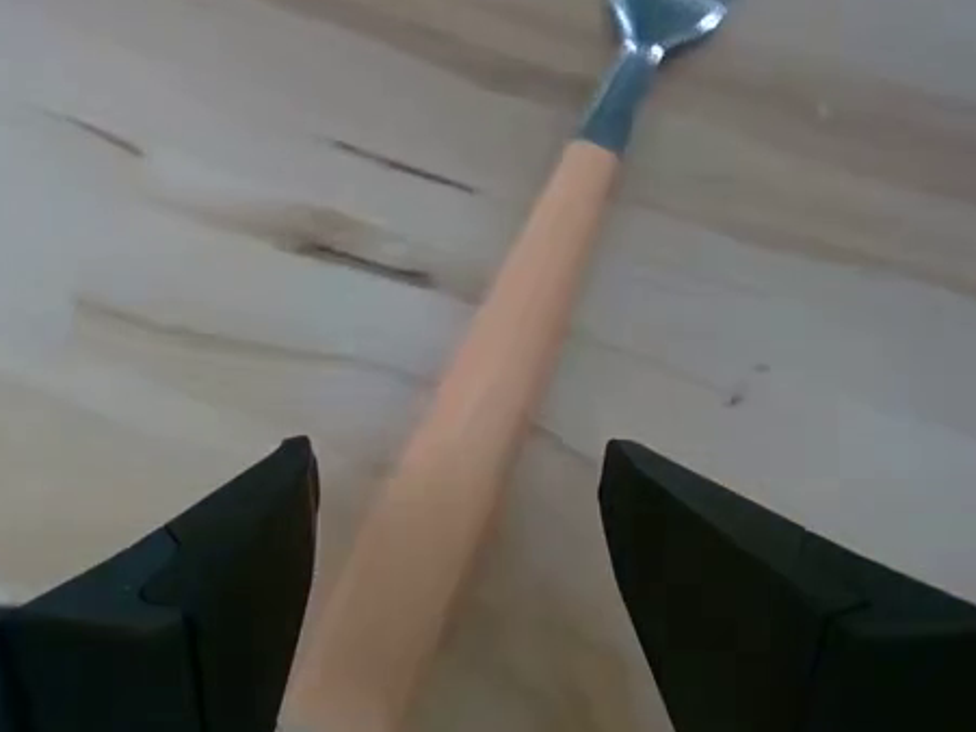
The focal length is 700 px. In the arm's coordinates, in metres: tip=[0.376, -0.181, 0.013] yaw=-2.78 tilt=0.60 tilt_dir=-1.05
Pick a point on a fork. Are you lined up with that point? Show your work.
Fork: at (498, 371)
Where the gripper would land if it went straight down: (470, 481)
Gap right in the image: about 0.006 m
Gap up in the image: about 0.019 m
Image right, in the arm's axes = (cos(yaw), sin(yaw)) = (cos(-2.78), sin(-2.78)) = (-0.935, -0.354)
Image up, in the arm's axes = (-sin(yaw), cos(yaw)) = (0.354, -0.935)
Move = gap right * image right + gap up * image up = 0.006 * (-0.935, -0.354) + 0.019 * (0.354, -0.935) = (0.001, -0.020) m
Target = tip + move = (0.376, -0.181) + (0.001, -0.020) = (0.377, -0.201) m
Distance to move = sqrt(0.001^2 + (-0.020)^2) = 0.02002 m
Lined up (within 0.02 m)? 0.02002 >= 0.02, so no
